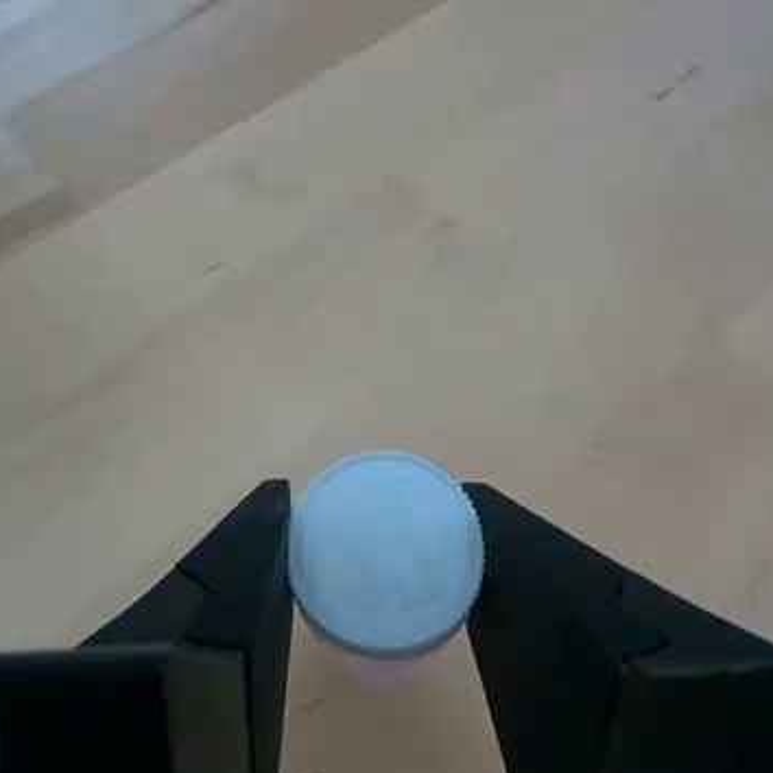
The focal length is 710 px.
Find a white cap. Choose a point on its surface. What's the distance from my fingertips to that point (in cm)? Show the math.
Where the fingertips would meet: pixel (380, 524), depth ≈ 11.0 cm
White cap: pixel (383, 553), depth ≈ 9.3 cm
Ahead = object depth - fingertip depth = 9.3 - 11.0 = -1.7 cm
Right of the fingertips ≈ -0.1 cm
Down from the fingertips ≈ 0.1 cm
Distance = sqrt(ahead^2 + right^2 + down^2) = sqrt((-1.7)^2 + (-0.1)^2 + 0.1^2) = 1.7 cm
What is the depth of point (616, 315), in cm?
19.3
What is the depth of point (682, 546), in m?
0.167
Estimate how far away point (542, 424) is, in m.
0.180
